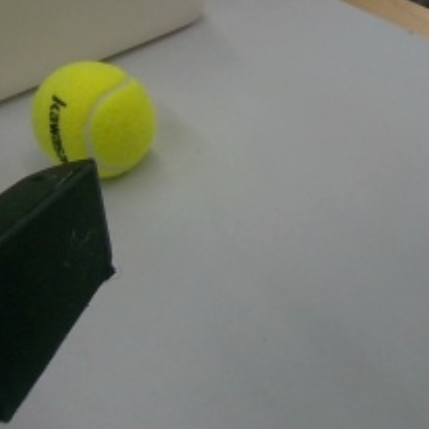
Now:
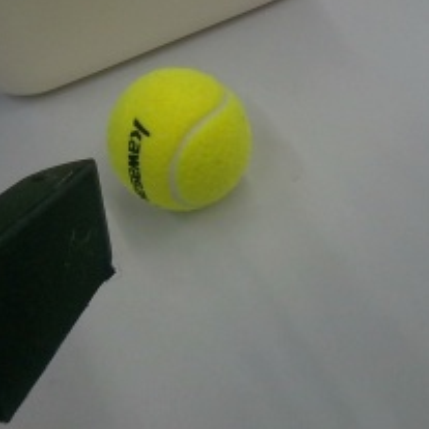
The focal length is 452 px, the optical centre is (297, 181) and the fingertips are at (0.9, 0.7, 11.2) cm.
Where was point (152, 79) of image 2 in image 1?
[66, 68]
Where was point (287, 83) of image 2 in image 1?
[190, 87]
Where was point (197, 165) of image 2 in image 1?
[107, 126]
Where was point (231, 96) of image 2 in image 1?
[133, 79]
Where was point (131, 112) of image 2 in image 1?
[50, 91]
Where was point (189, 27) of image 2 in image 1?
[103, 51]
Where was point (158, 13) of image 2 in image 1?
[74, 37]
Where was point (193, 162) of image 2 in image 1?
[104, 124]
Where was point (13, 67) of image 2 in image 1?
out of view
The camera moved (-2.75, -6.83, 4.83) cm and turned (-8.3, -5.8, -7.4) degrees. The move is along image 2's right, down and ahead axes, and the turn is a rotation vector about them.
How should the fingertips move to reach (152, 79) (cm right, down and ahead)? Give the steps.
Same point in image 1: (66, 68)
Lens distortion: small
Without the rotation = (66, 68) rotated by (8.3, 5.8, 7.4) degrees = (131, -25)
Parallax in y = -25 − 79 = -104 px
Pixels from centre = -25 − 181 = -206 px
Depth = (focal length × move down − pixels from centre × move ahead) / parallax = (452 × (-6.83) − (-206) × 4.83) / (-104) = (-3087.16 − (-994.98)) / (-104) = -2092.18 / (-104) = 20.1 cm
Right of the camera = (x − centre x) × depth / focal length = (152 − 297) × 20.1 / 452 = -6.4 cm
Down from the camera = (y − centre y) × depth / focal length = (79 − 181) × 20.1 / 452 = -4.5 cm
From the fingertips = (right, down, depth) − fingertips = (-6.4, -4.5, 20.1) − (0.9, 0.7, 11.2) = (-7.3, -5.2, 8.9) cm
Between the fingers? no
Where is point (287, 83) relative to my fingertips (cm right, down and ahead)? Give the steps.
Same point in image 1: (190, 87)
Lens distortion: small
Without the rotation = (190, 87) rotated by (8.3, 5.8, 7.4) degrees = (251, 8)
Parallax in y = 8 − 83 = -75 px
Pixels from centre = 8 − 181 = -173 px
Depth = (focal length × move down − pixels from centre × move ahead) / parallax = (452 × (-6.83) − (-173) × 4.83) / (-75) = (-3087.16 − (-835.59)) / (-75) = -2251.57 / (-75) = 30.0 cm
Right of the camera = (x − centre x) × depth / focal length = (287 − 297) × 30.0 / 452 = -0.7 cm
Down from the camera = (y − centre y) × depth / focal length = (83 − 181) × 30.0 / 452 = -6.5 cm
From the fingertips = (right, down, depth) − fingertips = (-0.7, -6.5, 30.0) − (0.9, 0.7, 11.2) = (-1.6, -7.2, 18.8) cm
Between the fingers? no
